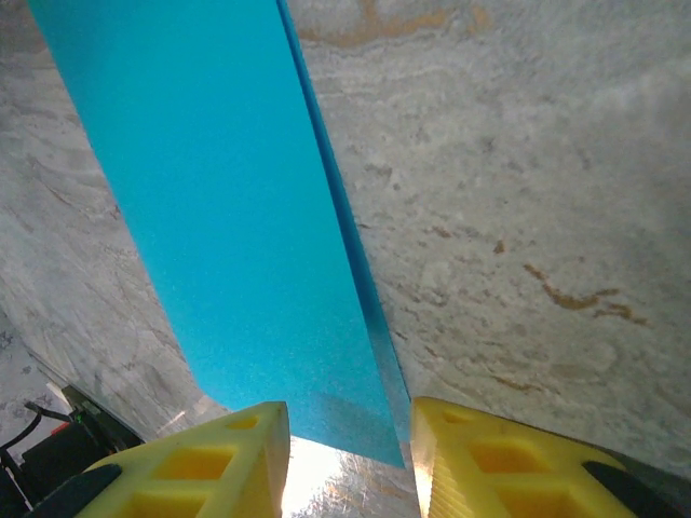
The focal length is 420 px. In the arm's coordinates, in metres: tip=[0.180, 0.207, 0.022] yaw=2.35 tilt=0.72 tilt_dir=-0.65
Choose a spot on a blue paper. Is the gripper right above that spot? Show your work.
Blue paper: at (186, 89)
Where the gripper would land: (375, 395)
Gap right in the picture ≈ -0.052 m
Gap up in the picture ≈ 0.064 m
Picture right, in the arm's axes = (cos(yaw), sin(yaw)) = (cos(2.35), sin(2.35)) = (-0.703, 0.711)
Picture up, in the arm's axes = (-sin(yaw), cos(yaw)) = (-0.711, -0.703)
Move = gap right × picture right + gap up × picture up = -0.052 × (-0.703, 0.711) + 0.064 × (-0.711, -0.703) = (-0.009, -0.082) m
New position = tip + move = (0.180, 0.207) + (-0.009, -0.082) = (0.171, 0.125) m
Length of the move = √((-0.009)² + (-0.082)²) = 0.082 m
Lined up (within 0.02 m)? 0.082 ≥ 0.02, so no
